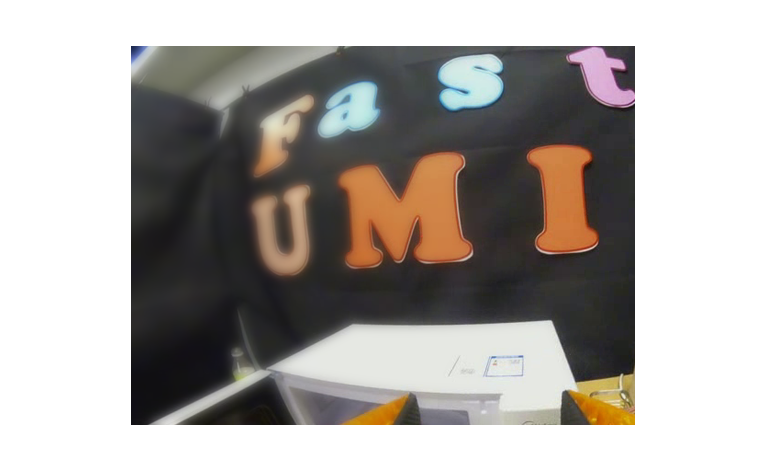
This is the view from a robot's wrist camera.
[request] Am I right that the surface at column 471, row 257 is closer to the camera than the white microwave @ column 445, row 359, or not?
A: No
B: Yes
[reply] A
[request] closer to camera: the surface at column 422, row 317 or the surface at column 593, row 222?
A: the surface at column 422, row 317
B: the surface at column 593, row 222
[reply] B
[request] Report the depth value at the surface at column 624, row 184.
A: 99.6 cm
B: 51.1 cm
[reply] B
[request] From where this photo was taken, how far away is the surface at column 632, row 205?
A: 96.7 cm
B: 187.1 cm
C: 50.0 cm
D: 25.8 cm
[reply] C
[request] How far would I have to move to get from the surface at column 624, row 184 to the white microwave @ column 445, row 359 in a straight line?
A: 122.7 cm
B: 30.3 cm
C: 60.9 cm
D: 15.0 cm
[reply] C
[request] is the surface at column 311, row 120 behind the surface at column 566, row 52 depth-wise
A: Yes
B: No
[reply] A
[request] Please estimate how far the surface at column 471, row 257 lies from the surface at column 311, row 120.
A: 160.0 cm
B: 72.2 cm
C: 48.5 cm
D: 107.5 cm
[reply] B
